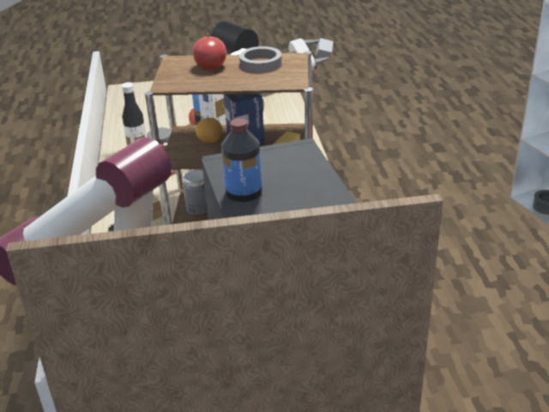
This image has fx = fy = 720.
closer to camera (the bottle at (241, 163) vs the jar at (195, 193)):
bottle
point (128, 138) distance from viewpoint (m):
2.03
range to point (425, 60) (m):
4.16
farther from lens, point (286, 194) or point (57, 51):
point (57, 51)
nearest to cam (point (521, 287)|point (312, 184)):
point (312, 184)
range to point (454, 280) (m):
2.53
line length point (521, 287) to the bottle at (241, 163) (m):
1.55
